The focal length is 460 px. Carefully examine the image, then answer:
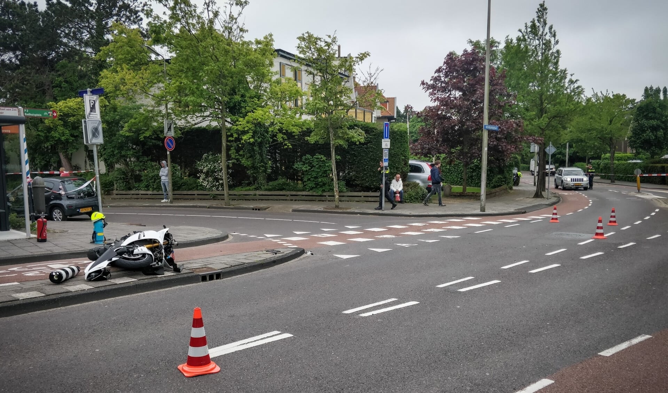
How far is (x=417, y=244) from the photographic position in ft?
37.0

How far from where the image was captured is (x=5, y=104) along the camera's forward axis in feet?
113

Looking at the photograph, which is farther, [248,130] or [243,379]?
[248,130]

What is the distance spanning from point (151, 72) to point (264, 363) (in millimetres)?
21967

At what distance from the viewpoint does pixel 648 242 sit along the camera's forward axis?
36.6 ft

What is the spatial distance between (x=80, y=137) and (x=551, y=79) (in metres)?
31.5

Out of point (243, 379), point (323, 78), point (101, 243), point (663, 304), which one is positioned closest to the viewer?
point (243, 379)

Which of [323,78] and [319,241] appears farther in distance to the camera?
[323,78]

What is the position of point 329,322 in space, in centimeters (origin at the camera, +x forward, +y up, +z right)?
(536, -146, -6)

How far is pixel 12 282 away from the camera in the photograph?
7.22m

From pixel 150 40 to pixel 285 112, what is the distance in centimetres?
765

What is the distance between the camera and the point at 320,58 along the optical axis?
62.3 feet

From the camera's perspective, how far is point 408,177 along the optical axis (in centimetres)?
2534

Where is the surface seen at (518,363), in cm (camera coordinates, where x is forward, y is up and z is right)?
(418, -152, 167)

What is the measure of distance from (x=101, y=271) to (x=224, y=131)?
15724 mm

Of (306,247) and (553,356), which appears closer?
(553,356)

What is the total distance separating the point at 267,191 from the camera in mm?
24688

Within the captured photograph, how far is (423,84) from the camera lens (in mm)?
26109

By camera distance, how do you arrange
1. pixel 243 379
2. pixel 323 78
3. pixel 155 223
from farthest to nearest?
pixel 323 78
pixel 155 223
pixel 243 379

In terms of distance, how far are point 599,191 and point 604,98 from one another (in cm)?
1721

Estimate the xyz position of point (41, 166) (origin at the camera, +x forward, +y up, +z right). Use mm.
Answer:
(34656, 2236, -21945)

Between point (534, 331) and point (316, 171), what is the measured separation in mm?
18942

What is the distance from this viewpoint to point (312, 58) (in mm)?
19000
